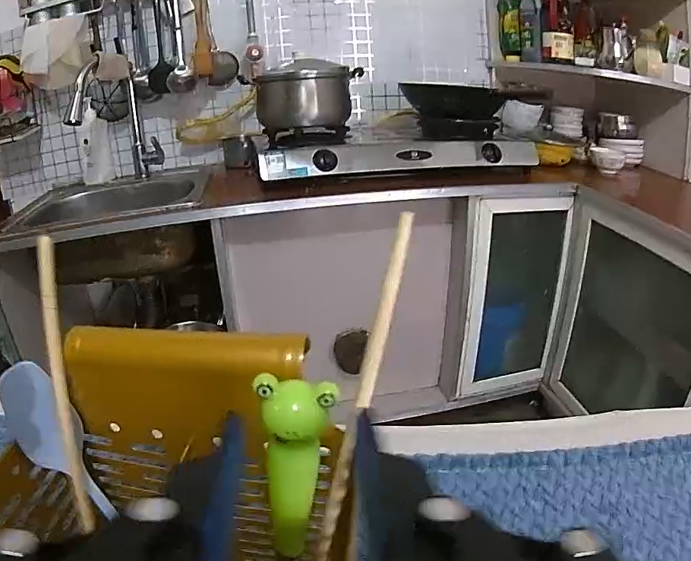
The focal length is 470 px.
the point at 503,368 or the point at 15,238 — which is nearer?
the point at 15,238

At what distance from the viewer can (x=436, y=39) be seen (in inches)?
57.16

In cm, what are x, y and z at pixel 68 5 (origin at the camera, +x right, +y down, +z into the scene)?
(-81.1, -85.9, 105.8)

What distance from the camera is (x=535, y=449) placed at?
1.062 feet

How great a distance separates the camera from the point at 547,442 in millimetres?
332

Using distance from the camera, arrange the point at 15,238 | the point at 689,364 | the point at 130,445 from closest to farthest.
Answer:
1. the point at 130,445
2. the point at 689,364
3. the point at 15,238

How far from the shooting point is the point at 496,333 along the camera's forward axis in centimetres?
126.6

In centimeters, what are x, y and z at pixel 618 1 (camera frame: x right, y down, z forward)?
(99.6, -98.4, 123.0)

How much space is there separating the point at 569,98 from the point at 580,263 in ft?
2.73

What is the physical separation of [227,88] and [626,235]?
1.20 meters

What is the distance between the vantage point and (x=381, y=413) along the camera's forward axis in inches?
51.40

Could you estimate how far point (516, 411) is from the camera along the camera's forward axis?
134.3 centimetres

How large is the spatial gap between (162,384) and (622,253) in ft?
3.65

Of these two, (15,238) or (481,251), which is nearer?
(15,238)

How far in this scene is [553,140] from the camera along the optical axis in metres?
1.30

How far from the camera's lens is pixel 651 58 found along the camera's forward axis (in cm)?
111.7

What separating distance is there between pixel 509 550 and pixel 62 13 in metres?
1.58

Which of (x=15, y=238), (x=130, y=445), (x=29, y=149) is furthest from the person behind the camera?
(x=29, y=149)

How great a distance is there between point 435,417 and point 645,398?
622 mm

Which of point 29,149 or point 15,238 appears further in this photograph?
point 29,149

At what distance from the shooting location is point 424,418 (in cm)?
133.0

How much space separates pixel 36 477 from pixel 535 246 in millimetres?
1201

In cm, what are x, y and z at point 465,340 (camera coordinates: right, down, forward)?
(32.6, 15.8, 122.7)
